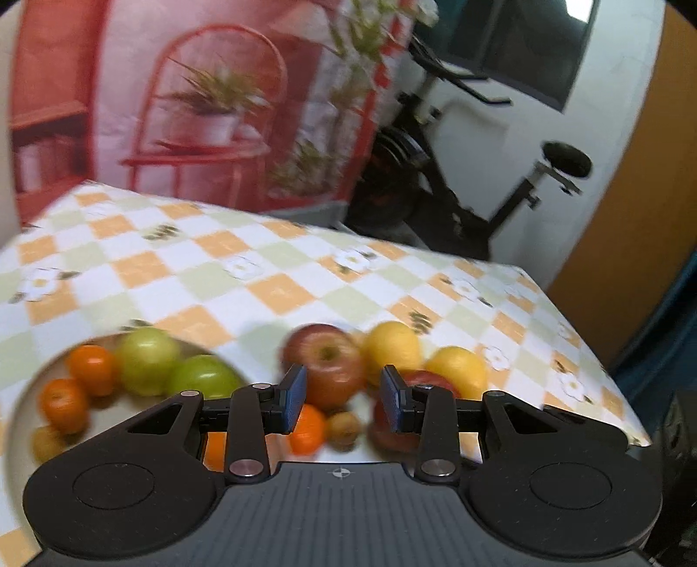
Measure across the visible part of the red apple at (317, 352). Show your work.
Actual span ≈ 6.1 cm
Endpoints: (300, 328), (349, 398)
Span in pixels = √((349 - 300)² + (398 - 328)²) = 85 px
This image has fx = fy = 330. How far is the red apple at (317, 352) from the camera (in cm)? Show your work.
Distance from the camera = focal length · actual span / span in pixels = 330 · 6.1 / 85 = 23.7 cm
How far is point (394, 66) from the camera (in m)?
1.036
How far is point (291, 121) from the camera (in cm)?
90.7
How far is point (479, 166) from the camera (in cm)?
132.3
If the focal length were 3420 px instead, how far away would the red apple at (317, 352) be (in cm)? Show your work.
Distance from the camera = focal length · actual span / span in pixels = 3420 · 6.1 / 85 = 245.4 cm
